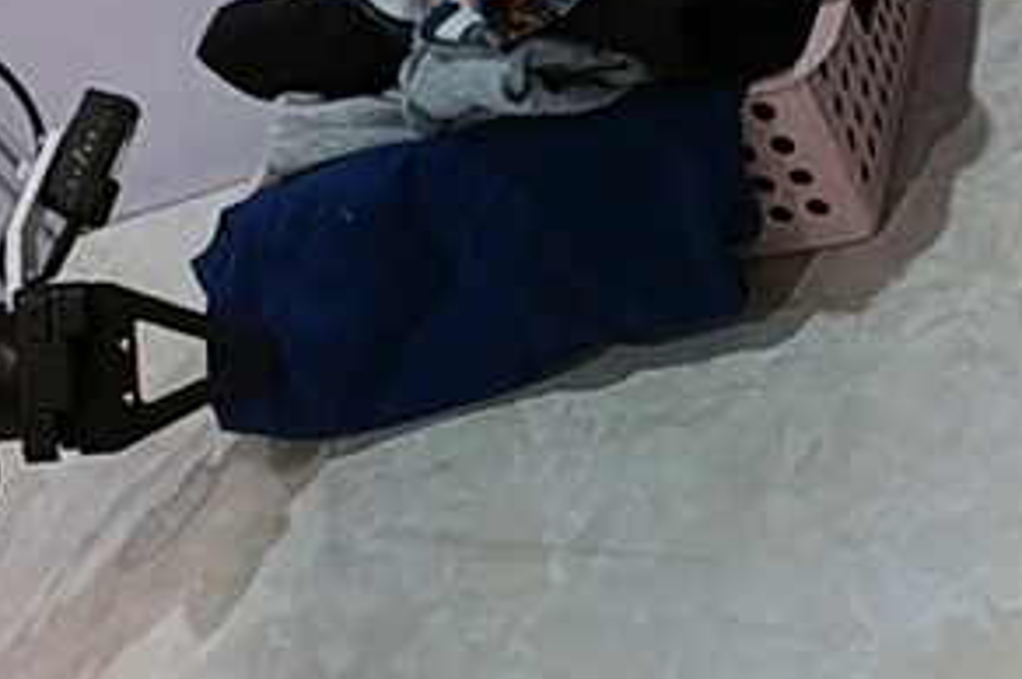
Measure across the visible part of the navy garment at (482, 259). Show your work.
True size ≈ 10.3 cm
Opposite edges: (454, 135), (512, 391)
Size in pixels = √((512 - 454)² + (391 - 135)²) = 262 px
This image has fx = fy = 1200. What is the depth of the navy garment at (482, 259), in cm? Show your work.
Distance = focal length · true size / size in pixels = 1200 · 10.3 / 262 = 47.2 cm
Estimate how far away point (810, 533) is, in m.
0.352
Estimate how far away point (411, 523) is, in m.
0.443
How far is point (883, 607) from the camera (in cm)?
32.0
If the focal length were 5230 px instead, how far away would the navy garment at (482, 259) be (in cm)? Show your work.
Distance = focal length · true size / size in pixels = 5230 · 10.3 / 262 = 205.6 cm
